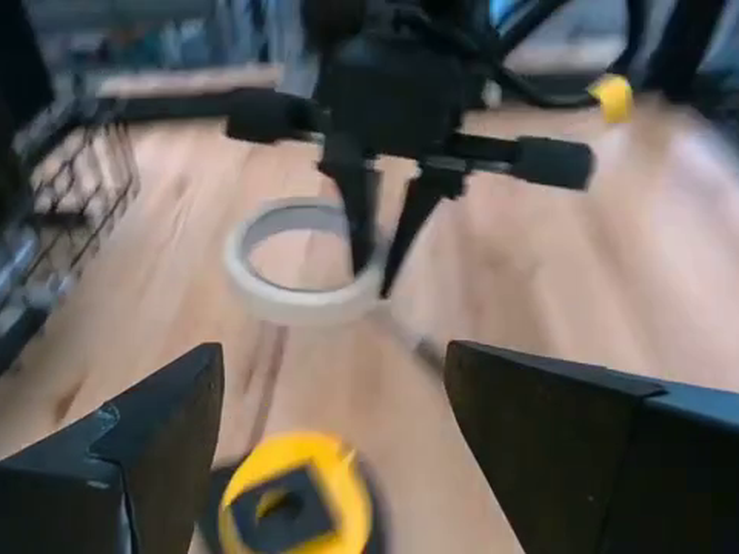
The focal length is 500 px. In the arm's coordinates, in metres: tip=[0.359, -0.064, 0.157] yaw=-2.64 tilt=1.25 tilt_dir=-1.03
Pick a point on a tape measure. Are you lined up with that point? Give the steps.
Tape measure: pixel (297, 500)
Going straight down, the gripper lands: below the image
Error right in the image ~ -0.022 m
Error up in the image ~ 0.028 m
Image right, in the arm's axes = (cos(yaw), sin(yaw)) = (cos(-2.64), sin(-2.64)) = (-0.877, -0.481)
Image up, in the arm's axes = (-sin(yaw), cos(yaw)) = (0.481, -0.877)
Move = error right * image right + error up * image up = -0.022 * (-0.877, -0.481) + 0.028 * (0.481, -0.877) = (0.033, -0.014) m
Target = tip + move = (0.359, -0.064) + (0.033, -0.014) = (0.392, -0.078) m
Distance to move = sqrt(0.033**2 + (-0.014)**2) = 0.036 m
Lined up (within 0.02 m)? 0.036 >= 0.02, so no
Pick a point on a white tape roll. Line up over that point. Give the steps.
White tape roll: pixel (287, 307)
Going straight down, the gripper lands: below the image
Error right in the image ~ -0.026 m
Error up in the image ~ 0.121 m
Image right, in the arm's axes = (cos(yaw), sin(yaw)) = (cos(-2.64), sin(-2.64)) = (-0.877, -0.481)
Image up, in the arm's axes = (-sin(yaw), cos(yaw)) = (0.481, -0.877)
Move = error right * image right + error up * image up = -0.026 * (-0.877, -0.481) + 0.121 * (0.481, -0.877) = (0.081, -0.094) m
Target = tip + move = (0.359, -0.064) + (0.081, -0.094) = (0.440, -0.158) m
Distance to move = sqrt(0.081**2 + (-0.094)**2) = 0.124 m
Already lined up (within 0.02 m)? 0.124 >= 0.02, so no
